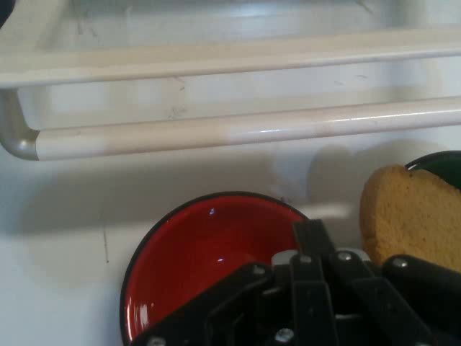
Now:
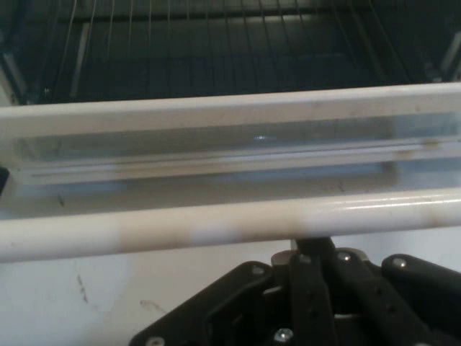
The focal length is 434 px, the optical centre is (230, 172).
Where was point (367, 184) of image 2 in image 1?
out of view
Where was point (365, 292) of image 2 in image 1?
on the gripper
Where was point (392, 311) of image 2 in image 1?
on the gripper
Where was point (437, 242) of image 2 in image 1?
[425, 26]
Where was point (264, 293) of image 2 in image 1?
moved
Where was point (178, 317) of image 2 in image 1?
on the gripper
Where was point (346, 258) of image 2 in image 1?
on the gripper
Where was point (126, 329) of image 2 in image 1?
[151, 94]
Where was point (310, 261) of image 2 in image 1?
on the gripper
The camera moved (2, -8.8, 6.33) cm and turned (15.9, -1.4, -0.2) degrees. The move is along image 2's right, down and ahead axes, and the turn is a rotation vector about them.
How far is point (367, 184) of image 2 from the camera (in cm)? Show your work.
Match in image 1: out of view, so can't triangulate
Depth ≈ 45.6 cm
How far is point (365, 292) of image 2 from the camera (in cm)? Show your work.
Match in image 1: it moves with the camera, so can't triangulate
Depth ≈ 11.4 cm
